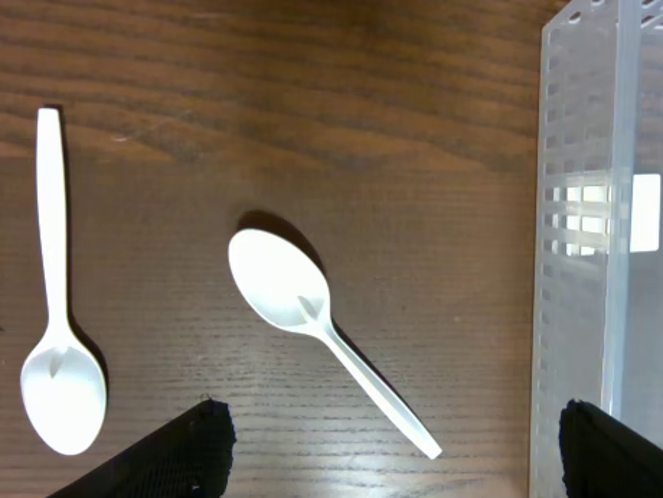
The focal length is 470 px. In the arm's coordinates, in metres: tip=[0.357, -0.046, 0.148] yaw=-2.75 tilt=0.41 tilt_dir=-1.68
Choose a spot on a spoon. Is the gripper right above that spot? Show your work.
Spoon: pixel (280, 280)
Where the gripper would land: (330, 296)
Offset right in the image: about -0.025 m
Offset up in the image: about 0.009 m
Image right, in the arm's axes = (cos(yaw), sin(yaw)) = (cos(-2.75), sin(-2.75)) = (-0.924, -0.382)
Image up, in the arm's axes = (-sin(yaw), cos(yaw)) = (0.382, -0.924)
Move = offset right * image right + offset up * image up = -0.025 * (-0.924, -0.382) + 0.009 * (0.382, -0.924) = (0.027, 0.001) m
Goal = tip + move = (0.357, -0.046) + (0.027, 0.001) = (0.384, -0.045) m
Length of the move = sqrt(0.027^2 + 0.001^2) = 0.027 m
Lined up (within 0.02 m)? 0.027 >= 0.02, so no
